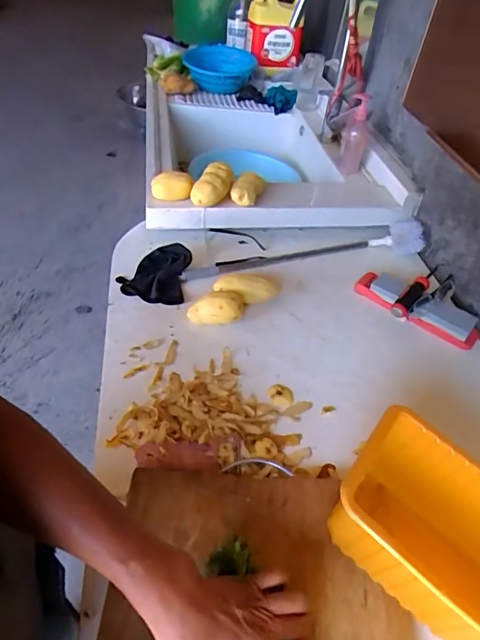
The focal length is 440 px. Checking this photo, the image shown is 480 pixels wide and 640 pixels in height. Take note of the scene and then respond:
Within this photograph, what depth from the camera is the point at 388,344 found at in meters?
0.799

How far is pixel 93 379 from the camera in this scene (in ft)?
5.588

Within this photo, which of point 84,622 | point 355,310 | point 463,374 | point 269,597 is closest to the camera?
point 269,597

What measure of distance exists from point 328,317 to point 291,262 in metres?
0.161

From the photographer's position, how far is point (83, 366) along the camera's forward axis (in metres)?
1.755

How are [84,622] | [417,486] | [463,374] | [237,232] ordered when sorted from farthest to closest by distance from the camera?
[237,232] > [463,374] > [417,486] > [84,622]

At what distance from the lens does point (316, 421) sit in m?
0.669

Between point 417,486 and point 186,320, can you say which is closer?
point 417,486

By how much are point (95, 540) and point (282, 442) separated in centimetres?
32.5

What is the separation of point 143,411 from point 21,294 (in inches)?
64.74

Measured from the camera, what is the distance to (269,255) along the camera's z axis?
959 mm

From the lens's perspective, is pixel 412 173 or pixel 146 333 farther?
pixel 412 173

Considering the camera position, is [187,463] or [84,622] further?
[187,463]

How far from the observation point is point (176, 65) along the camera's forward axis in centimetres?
152.1

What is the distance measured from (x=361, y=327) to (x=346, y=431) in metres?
0.239

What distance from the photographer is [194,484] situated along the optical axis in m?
0.565

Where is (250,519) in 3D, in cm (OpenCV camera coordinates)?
(1.3, 24.3, 53.1)

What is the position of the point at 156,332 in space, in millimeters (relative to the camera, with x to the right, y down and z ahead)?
(-148, 22, 780)

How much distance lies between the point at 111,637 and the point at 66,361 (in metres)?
1.456

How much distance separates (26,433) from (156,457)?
0.241 m

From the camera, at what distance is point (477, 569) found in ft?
1.719

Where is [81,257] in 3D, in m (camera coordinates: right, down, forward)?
(-0.802, -0.319, 2.215)

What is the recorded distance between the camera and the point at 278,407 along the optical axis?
0.681 metres
